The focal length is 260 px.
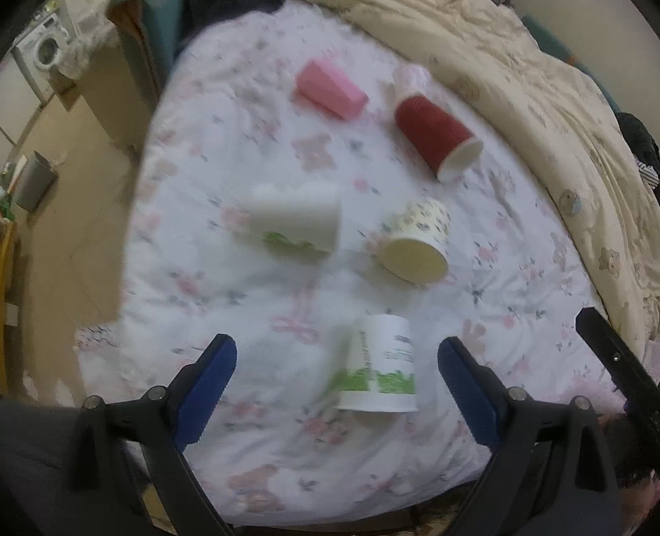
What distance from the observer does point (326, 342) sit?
0.248m

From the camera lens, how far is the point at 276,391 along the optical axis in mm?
223

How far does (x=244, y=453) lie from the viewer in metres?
0.197

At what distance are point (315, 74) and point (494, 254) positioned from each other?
350mm

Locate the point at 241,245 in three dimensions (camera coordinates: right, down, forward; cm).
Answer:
(-9.1, -2.3, 25.8)

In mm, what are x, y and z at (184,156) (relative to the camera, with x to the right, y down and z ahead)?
(-174, -133, 261)

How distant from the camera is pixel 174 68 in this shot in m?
0.306

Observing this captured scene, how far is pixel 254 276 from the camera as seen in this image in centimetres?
25.3

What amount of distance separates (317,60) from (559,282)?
50.5 centimetres

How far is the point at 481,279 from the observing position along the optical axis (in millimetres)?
296

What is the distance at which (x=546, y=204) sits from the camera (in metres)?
0.346

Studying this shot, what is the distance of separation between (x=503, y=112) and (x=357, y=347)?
0.470 metres

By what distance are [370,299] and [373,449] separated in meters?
0.157

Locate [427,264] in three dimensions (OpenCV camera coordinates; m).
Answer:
(0.094, -0.003, 0.243)

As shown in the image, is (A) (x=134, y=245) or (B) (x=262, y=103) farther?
(B) (x=262, y=103)

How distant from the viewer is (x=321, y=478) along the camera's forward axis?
19.4 cm

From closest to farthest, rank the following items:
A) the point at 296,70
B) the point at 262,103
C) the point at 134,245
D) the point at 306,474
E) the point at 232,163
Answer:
1. the point at 306,474
2. the point at 134,245
3. the point at 232,163
4. the point at 262,103
5. the point at 296,70

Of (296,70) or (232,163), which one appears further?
(296,70)

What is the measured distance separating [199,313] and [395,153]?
313mm

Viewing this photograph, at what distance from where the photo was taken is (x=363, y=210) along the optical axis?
294 millimetres

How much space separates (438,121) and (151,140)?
1.280ft

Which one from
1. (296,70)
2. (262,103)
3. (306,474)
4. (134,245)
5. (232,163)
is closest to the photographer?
(306,474)
